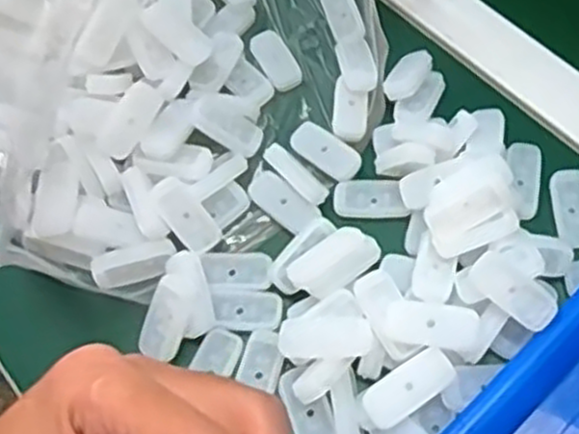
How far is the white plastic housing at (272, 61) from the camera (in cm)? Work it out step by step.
Opposite edges: (257, 34), (294, 89)
Real size ≈ 4.0 cm
Apparent size = √((294 - 257)² + (89 - 34)²) = 66 px
Focal length ≈ 770 px
Distance = focal length · real size / apparent size = 770 · 4.0 / 66 = 46.7 cm
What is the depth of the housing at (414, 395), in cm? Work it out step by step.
Opposite edges: (363, 422), (449, 358)
Real size ≈ 4.6 cm
Apparent size = √((449 - 363)² + (422 - 358)²) = 107 px
Distance = focal length · real size / apparent size = 770 · 4.6 / 107 = 33.1 cm
